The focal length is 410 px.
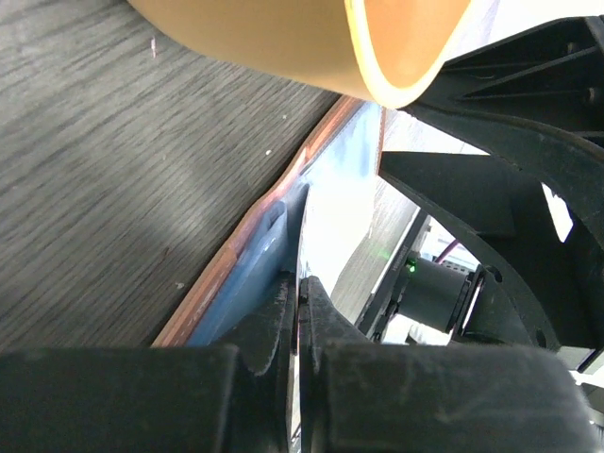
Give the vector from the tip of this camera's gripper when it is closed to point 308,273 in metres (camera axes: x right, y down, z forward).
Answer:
(0.005, -0.001, 0.007)

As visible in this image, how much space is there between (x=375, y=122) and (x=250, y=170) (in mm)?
80

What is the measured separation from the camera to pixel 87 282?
0.076 metres

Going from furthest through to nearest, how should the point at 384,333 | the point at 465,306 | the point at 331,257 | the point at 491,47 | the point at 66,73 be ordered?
the point at 384,333 → the point at 465,306 → the point at 331,257 → the point at 491,47 → the point at 66,73

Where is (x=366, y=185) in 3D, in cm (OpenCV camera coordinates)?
(3.1, -2.0, 19.6)

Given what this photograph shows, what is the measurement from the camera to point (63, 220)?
0.067 metres

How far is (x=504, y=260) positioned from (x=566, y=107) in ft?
0.201

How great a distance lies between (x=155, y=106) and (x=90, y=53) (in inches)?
0.62

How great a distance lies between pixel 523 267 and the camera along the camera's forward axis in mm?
162

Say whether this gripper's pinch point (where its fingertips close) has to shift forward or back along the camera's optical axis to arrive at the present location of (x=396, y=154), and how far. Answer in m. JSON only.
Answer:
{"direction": "forward", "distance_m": 0.058}

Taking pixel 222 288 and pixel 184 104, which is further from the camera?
pixel 222 288

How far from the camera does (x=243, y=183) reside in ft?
0.367

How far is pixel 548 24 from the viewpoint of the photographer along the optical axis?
15.1 centimetres

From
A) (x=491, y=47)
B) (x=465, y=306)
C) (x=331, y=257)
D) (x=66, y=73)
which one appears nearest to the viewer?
(x=66, y=73)

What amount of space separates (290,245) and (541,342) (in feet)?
0.348

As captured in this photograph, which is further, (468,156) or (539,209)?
(468,156)

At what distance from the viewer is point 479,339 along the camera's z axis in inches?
13.74

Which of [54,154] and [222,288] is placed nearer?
[54,154]

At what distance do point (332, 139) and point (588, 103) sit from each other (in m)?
0.087

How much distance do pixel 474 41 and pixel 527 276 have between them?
28.6cm

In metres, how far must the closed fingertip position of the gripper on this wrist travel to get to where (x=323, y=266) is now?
0.037

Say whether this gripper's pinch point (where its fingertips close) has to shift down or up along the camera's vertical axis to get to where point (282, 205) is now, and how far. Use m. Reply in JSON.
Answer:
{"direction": "up", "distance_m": 0.025}

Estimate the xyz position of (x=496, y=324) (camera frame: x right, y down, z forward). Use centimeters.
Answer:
(16.5, 8.3, 34.3)

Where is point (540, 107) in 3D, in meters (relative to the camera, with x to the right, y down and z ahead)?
(0.084, -0.042, 0.144)

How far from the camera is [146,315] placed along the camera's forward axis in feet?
0.311

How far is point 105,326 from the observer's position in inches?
3.30

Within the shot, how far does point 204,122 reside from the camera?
0.294 feet
